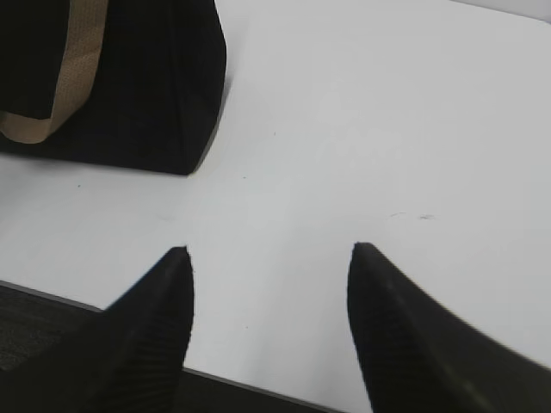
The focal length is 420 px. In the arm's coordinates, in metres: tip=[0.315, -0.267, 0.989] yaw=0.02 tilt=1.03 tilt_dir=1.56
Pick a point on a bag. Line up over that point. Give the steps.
Bag: pixel (50, 55)
Where the gripper would land: (252, 407)
Offset right in the picture ~ -0.163 m
Offset up in the picture ~ 0.233 m
Picture right, in the arm's axes = (cos(yaw), sin(yaw)) = (cos(0.02), sin(0.02)) = (1.000, 0.020)
Picture up, in the arm's axes = (-sin(yaw), cos(yaw)) = (-0.020, 1.000)
Move = offset right * picture right + offset up * picture up = -0.163 * (1.000, 0.020) + 0.233 * (-0.020, 1.000) = (-0.168, 0.230) m
New position = tip + move = (0.315, -0.267) + (-0.168, 0.230) = (0.147, -0.037) m
Length of the move = sqrt((-0.168)**2 + 0.230**2) = 0.285 m
Lined up already (within 0.02 m)? 0.285 >= 0.02, so no
